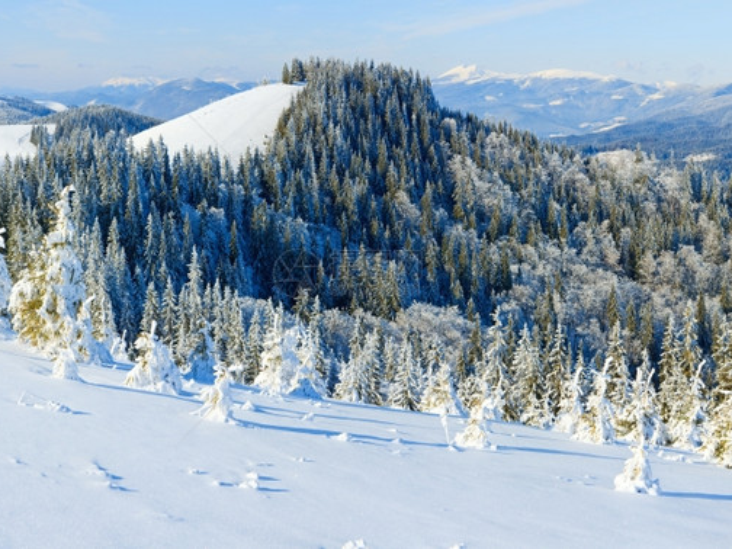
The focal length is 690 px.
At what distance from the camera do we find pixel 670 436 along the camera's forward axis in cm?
4059

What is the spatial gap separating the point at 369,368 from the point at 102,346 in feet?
150

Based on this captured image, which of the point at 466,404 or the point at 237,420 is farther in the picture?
the point at 466,404

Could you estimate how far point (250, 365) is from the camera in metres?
77.6

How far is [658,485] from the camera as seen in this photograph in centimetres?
1820

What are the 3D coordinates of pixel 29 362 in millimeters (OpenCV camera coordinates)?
(-11438, 2988, 23135)

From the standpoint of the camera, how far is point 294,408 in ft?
76.1

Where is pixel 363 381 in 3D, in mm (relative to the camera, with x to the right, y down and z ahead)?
(-249, 10684, 68954)

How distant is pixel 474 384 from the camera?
7715cm

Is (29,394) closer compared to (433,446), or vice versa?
(29,394)

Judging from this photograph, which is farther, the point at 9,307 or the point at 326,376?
the point at 326,376

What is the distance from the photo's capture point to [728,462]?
2562cm

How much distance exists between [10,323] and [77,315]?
14.3 ft

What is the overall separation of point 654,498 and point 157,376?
50.3 feet

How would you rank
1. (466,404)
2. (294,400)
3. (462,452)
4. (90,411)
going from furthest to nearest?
(466,404)
(294,400)
(462,452)
(90,411)

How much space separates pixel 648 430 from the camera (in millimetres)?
38255

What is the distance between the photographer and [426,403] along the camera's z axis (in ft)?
172

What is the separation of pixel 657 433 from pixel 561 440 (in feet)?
48.1

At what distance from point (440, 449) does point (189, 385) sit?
10802 mm

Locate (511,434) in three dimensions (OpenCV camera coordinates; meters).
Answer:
(5.36, 5.91, 25.51)

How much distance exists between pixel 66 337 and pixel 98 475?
1476cm

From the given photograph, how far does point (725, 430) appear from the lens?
95.8 feet

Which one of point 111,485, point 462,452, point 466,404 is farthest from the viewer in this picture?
point 466,404
